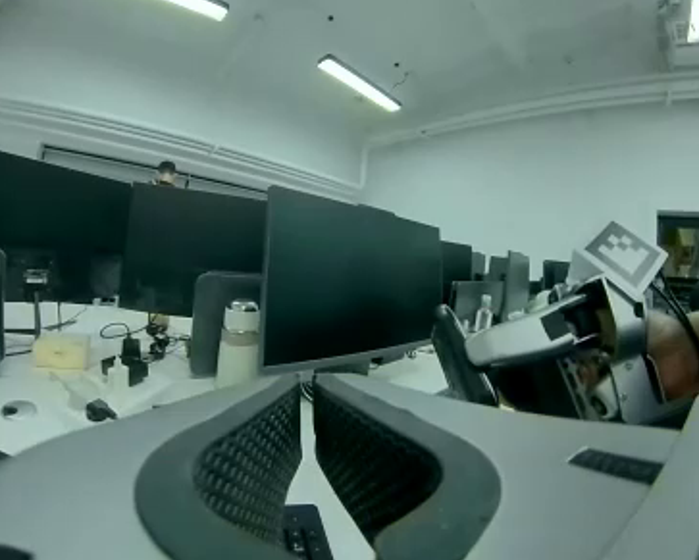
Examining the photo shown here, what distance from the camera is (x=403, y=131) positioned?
13.266 feet

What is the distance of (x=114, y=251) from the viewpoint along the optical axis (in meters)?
0.687

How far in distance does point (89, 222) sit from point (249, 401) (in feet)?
2.847

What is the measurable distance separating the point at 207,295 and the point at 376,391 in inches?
23.46

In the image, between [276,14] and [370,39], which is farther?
[370,39]

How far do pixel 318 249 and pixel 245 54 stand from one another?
3.599 meters

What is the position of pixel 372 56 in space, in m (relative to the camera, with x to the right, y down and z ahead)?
(0.368, -2.644, 2.892)

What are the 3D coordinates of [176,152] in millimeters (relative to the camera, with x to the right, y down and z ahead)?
(-1960, -1428, 2725)

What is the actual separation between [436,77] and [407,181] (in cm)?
150.6

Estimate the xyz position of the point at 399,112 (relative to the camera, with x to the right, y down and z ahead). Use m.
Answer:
(0.839, -2.528, 4.018)

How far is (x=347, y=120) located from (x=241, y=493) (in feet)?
16.343

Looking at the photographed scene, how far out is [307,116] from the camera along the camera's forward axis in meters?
3.772

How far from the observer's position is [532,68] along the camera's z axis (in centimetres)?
270.3

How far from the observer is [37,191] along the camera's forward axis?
1.448 ft

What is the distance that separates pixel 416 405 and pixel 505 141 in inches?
160.61

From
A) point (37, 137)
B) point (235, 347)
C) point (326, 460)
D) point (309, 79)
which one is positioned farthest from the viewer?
point (309, 79)

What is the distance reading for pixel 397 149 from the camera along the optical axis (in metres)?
4.234

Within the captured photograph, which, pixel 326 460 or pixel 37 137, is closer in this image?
pixel 326 460

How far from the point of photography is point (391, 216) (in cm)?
68.1

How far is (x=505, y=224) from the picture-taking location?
10.843 ft

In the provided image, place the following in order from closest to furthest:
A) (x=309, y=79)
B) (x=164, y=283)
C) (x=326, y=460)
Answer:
(x=326, y=460)
(x=164, y=283)
(x=309, y=79)

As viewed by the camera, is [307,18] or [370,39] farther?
[370,39]

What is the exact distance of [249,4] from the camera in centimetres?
198.4
